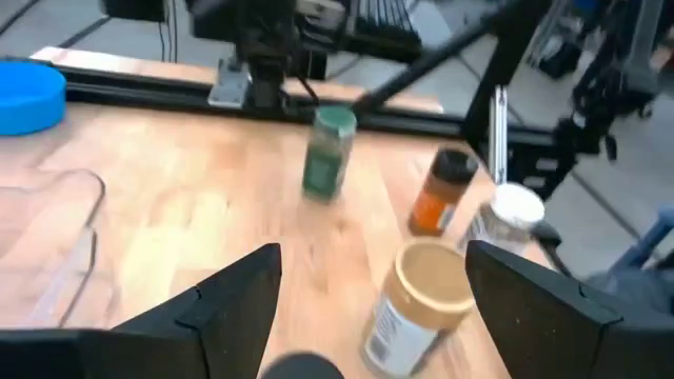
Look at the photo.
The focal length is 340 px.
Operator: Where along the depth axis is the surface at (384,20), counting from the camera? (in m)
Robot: 0.772
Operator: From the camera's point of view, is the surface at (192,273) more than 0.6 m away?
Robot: no
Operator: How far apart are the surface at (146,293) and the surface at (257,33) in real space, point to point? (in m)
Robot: 0.336
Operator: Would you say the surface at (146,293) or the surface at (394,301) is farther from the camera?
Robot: surface at (146,293)
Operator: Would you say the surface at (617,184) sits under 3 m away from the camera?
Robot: yes
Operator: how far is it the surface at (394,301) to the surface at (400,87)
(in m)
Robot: 0.391
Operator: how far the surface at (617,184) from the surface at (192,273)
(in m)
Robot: 2.857
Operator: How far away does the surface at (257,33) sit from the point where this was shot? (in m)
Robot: 0.441
